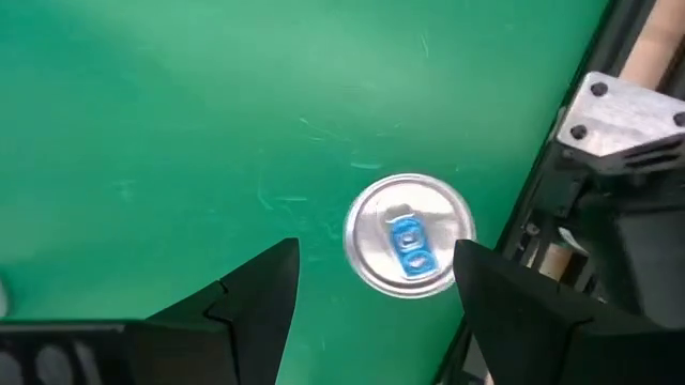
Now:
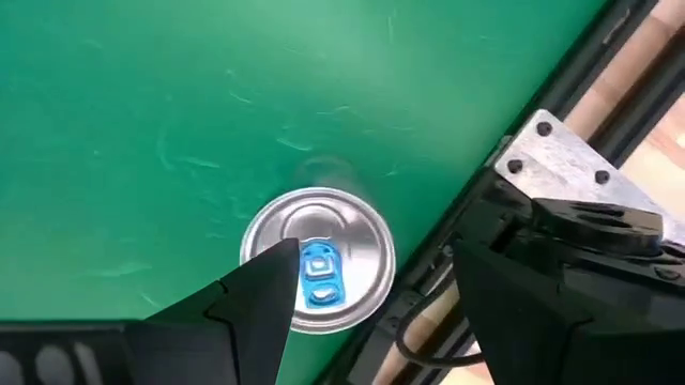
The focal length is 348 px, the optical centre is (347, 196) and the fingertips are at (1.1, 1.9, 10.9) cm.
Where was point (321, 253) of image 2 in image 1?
[408, 228]
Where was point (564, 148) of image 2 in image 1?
[627, 101]
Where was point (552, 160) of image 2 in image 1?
[618, 116]
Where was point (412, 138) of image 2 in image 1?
[467, 137]
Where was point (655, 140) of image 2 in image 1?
out of view
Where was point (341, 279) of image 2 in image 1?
[428, 250]
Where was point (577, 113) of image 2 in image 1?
[631, 66]
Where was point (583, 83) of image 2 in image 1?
[628, 39]
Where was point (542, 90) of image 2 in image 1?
[586, 56]
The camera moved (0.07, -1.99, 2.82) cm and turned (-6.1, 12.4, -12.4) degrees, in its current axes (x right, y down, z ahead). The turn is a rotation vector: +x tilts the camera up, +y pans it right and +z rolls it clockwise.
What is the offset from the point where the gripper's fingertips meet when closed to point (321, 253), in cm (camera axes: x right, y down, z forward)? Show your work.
Match in image 1: (408, 228)
Lens distortion: small
Corrected for the turn = (408, 228) rotated by (6.1, -12.4, 12.4) degrees = (328, 195)
Disparity in y = 195 − 253 = -58 px
Pixels from centre = 195 − 196 = -1 px
Depth = (focal length × move down − pixels from centre × move ahead) / disparity = (348 × (-1.99) − (-1) × 2.82) / (-58) = (-692.52 − (-2.82)) / (-58) = -689.7 / (-58) = 11.9 cm
Right of the camera = (x − centre x) × depth / focal length = (321 − 347) × 11.9 / 348 = -0.9 cm
Down from the camera = (y − centre y) × depth / focal length = (253 − 196) × 11.9 / 348 = 1.9 cm
From the fingertips = (right, down, depth) − fingertips = (-0.9, 1.9, 11.9) − (1.1, 1.9, 10.9) = (-2.0, 0.0, 1.0) cm
Between the fingers? maybe
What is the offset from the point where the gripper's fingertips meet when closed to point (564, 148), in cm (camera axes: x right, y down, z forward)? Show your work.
Match in image 1: (627, 101)
Lens distortion: small
Corrected for the turn = (627, 101) rotated by (6.1, -12.4, 12.4) degrees = (540, 125)
Disparity in x = 540 − 564 = -24 px
Pixels from centre = 540 − 347 = 193 px
Depth = (focal length × move right − pixels from centre × move ahead) / disparity = (348 × 0.07 − 193 × 2.82) / (-24) = (24.36 − 544.26) / (-24) = -519.9 / (-24) = 21.7 cm
Right of the camera ≈ 13.7 cm
Down from the camera ≈ -3.0 cm
From the fingertips = (right, down, depth) − fingertips = (13.7, -3.0, 21.7) − (1.1, 1.9, 10.9) = (12.6, -4.9, 10.8) cm
Between the fingers? no
